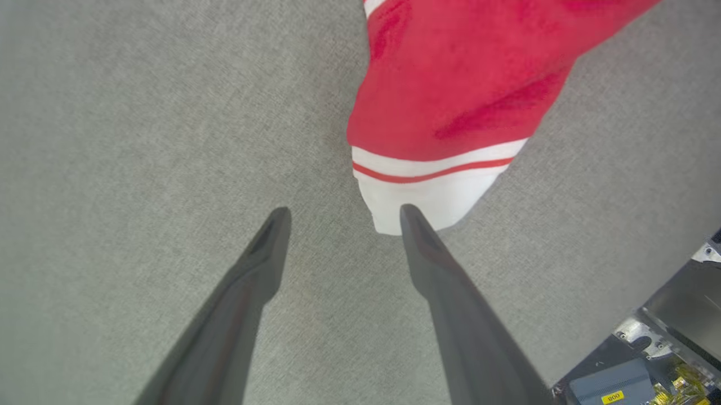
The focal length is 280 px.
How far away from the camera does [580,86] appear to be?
143 mm

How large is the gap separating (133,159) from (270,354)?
0.517 ft

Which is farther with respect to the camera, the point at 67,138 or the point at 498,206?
the point at 67,138

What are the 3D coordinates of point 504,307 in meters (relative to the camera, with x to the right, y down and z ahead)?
(0.092, 0.072, 0.172)

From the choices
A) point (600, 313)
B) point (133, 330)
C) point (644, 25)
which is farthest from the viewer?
point (133, 330)

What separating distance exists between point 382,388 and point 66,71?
30.8 centimetres

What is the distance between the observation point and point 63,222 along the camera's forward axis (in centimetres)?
19.3

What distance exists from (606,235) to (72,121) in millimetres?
355

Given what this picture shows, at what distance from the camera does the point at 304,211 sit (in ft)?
0.540

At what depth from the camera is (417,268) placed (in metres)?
0.086

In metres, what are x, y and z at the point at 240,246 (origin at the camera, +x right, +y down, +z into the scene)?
(-0.075, 0.033, 0.173)

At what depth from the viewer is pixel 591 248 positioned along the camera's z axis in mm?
163

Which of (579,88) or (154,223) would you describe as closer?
(579,88)

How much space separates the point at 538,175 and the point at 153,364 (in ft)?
0.967

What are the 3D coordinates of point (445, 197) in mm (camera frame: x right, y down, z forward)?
(43, 2, 139)

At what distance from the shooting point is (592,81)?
14.2 cm

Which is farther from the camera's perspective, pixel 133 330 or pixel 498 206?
pixel 133 330

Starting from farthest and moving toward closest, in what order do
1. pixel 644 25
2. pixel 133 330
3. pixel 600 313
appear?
pixel 133 330
pixel 600 313
pixel 644 25

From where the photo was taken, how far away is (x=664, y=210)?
157 millimetres

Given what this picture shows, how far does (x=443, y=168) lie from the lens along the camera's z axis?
0.133m

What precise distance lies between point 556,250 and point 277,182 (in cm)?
17.1

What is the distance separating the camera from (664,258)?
0.534 feet

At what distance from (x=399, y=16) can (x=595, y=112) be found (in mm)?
117
